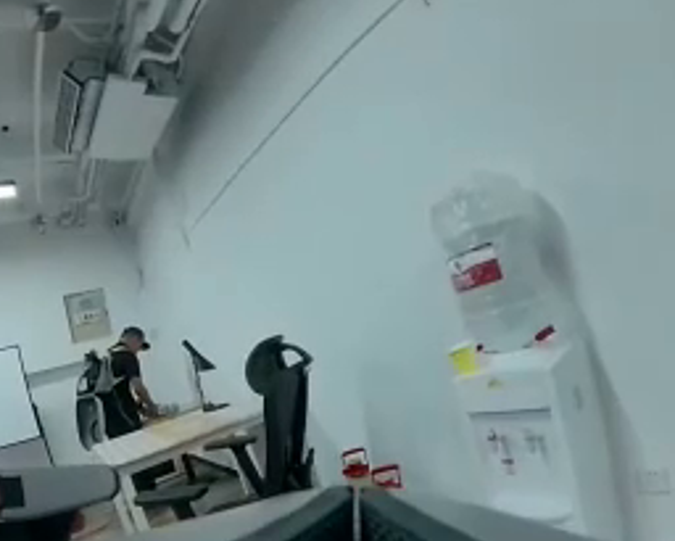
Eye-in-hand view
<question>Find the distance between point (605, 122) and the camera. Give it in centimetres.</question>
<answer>88.5 centimeters.</answer>
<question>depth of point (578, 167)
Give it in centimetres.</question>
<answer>95.7 centimeters.</answer>
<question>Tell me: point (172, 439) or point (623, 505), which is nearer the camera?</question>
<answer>Point (623, 505).</answer>
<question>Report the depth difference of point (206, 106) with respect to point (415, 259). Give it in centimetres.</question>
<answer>113.4 centimeters.</answer>
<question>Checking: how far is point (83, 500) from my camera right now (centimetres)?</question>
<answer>21.0 centimeters.</answer>
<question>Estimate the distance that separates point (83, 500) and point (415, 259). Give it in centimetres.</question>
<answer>131.9 centimeters.</answer>
